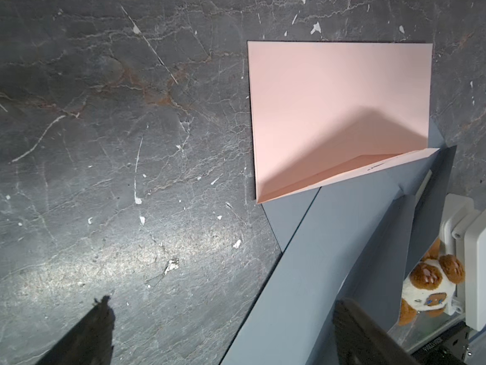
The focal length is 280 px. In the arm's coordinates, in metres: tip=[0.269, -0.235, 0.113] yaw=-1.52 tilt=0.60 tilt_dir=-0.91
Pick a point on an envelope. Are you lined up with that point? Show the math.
Envelope: pixel (352, 199)
Spot straight below the gripper: (149, 225)
Error right in the image ≈ 0.192 m
Error up in the image ≈ -0.008 m (measured parallel to the ground, though from here the point appears above the landing spot)
Image right, in the arm's axes = (cos(yaw), sin(yaw)) = (cos(-1.52), sin(-1.52)) = (0.051, -0.999)
Image up, in the arm's axes = (-sin(yaw), cos(yaw)) = (0.999, 0.051)
Move = error right × image right + error up × image up = 0.192 × (0.051, -0.999) + (-0.008) × (0.999, 0.051) = (0.002, -0.192) m
Goal = tip + move = (0.269, -0.235) + (0.002, -0.192) = (0.271, -0.427) m
Length of the move = √(0.002² + (-0.192)²) = 0.192 m
Lined up (within 0.02 m)? 0.192 ≥ 0.02, so no
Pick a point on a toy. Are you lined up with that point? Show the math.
Toy: pixel (430, 284)
Spot straight below the gripper: (149, 225)
Error right in the image ≈ 0.278 m
Error up in the image ≈ -0.097 m
Image right, in the arm's axes = (cos(yaw), sin(yaw)) = (cos(-1.52), sin(-1.52)) = (0.051, -0.999)
Image up, in the arm's axes = (-sin(yaw), cos(yaw)) = (0.999, 0.051)
Move = error right × image right + error up × image up = 0.278 × (0.051, -0.999) + (-0.097) × (0.999, 0.051) = (-0.083, -0.283) m
Goal = tip + move = (0.269, -0.235) + (-0.083, -0.283) = (0.186, -0.518) m
Length of the move = √((-0.083)² + (-0.283)²) = 0.295 m
Lined up (within 0.02 m)? 0.295 ≥ 0.02, so no
